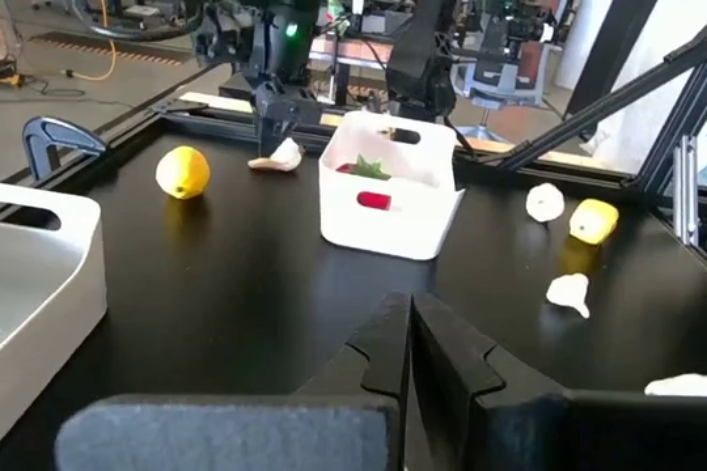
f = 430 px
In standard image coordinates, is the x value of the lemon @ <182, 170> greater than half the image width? No.
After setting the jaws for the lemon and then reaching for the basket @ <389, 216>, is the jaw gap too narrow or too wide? Too narrow.
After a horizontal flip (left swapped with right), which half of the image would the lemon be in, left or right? Right.
